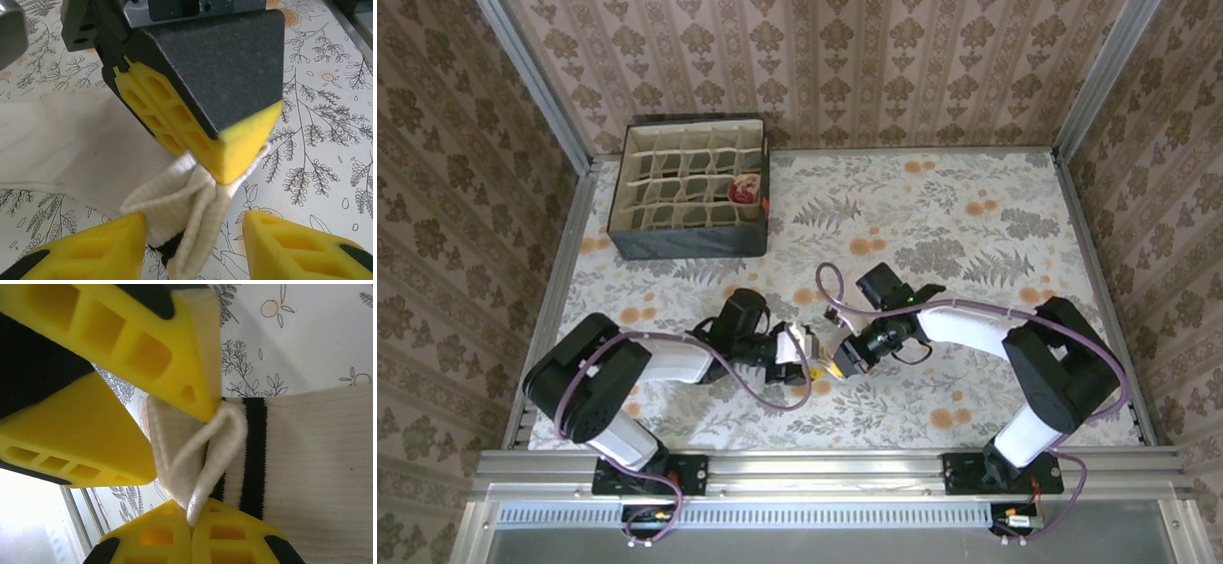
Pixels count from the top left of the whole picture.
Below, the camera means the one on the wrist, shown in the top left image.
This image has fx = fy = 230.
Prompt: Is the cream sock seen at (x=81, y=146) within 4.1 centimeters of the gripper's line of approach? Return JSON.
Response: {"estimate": false}

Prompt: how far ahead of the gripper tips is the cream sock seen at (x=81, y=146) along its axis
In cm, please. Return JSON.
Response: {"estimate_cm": 9}

